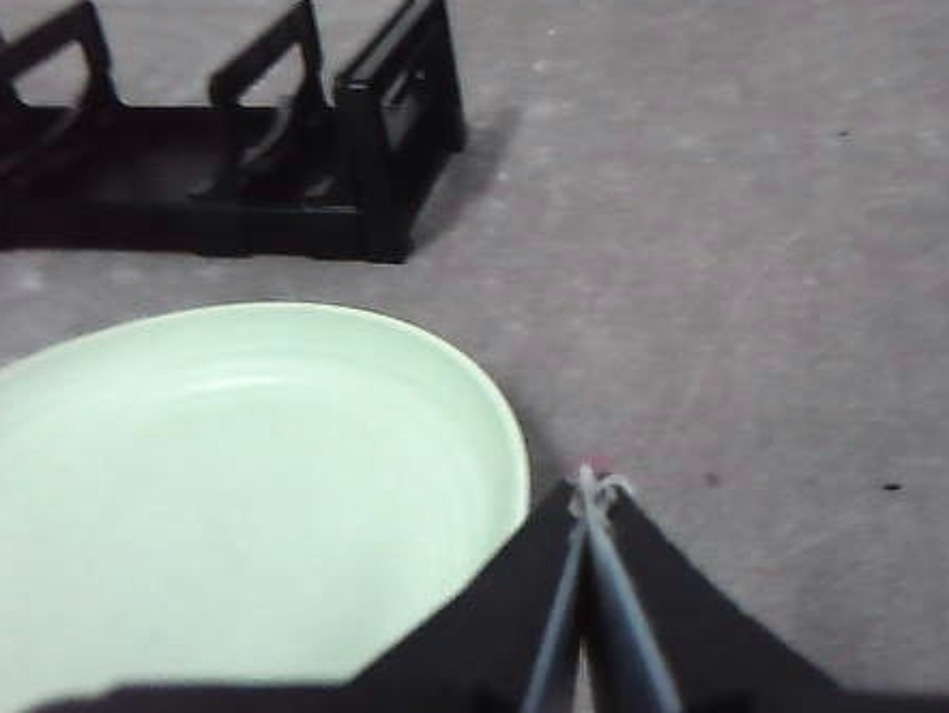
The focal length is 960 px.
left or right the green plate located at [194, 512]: Left.
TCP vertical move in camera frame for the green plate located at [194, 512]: Down.
